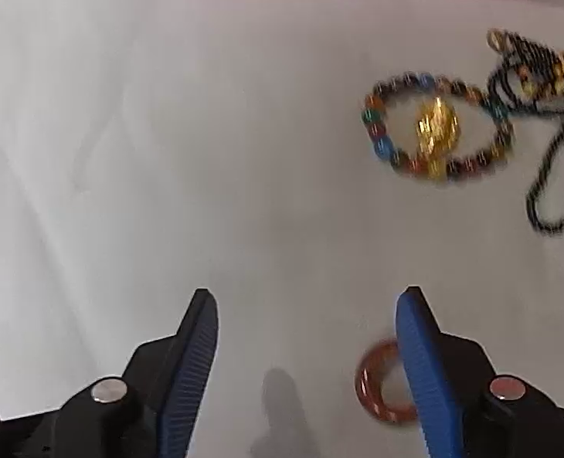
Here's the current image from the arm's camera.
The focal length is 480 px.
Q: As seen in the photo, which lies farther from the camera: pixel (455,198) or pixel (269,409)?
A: pixel (455,198)
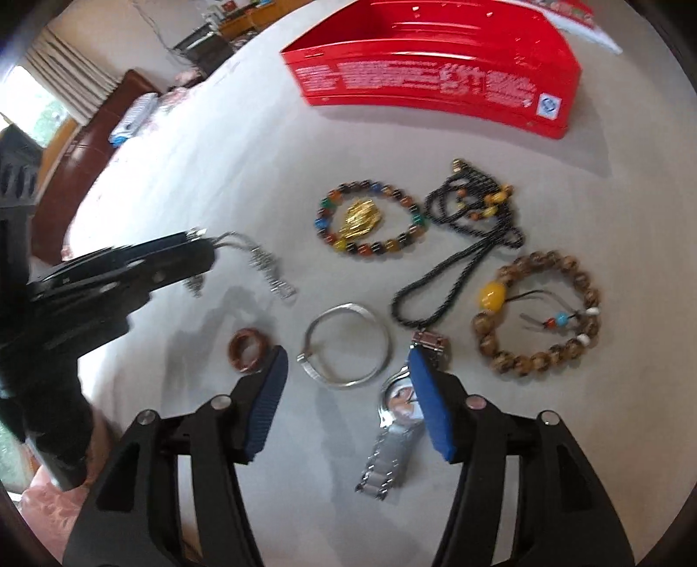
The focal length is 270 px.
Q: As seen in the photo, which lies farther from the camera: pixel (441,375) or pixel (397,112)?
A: pixel (397,112)
